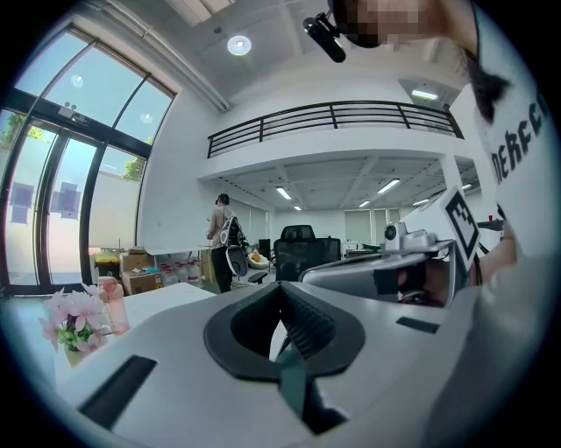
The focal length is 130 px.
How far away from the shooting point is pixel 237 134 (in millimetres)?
2676

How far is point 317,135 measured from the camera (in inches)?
74.27

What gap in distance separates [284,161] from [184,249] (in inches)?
91.37

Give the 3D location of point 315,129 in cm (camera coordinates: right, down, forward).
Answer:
(66.3, -165.5, 210.5)

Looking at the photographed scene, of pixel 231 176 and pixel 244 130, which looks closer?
pixel 244 130

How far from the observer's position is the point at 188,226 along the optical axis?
2.526m

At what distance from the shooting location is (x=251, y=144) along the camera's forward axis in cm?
251.8

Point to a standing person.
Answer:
[220,241]

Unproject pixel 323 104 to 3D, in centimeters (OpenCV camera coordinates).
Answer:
(88.0, -226.6, 202.3)

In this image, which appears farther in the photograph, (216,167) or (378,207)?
(378,207)

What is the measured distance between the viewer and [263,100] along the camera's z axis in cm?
261.2

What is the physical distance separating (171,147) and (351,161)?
3732mm

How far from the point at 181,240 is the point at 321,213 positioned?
14.490 feet

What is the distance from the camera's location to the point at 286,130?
2256 mm

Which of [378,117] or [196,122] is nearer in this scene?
[378,117]

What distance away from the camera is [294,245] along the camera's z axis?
125.6 centimetres

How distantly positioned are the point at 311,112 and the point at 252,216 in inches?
161.29

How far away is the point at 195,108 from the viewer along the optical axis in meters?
2.391
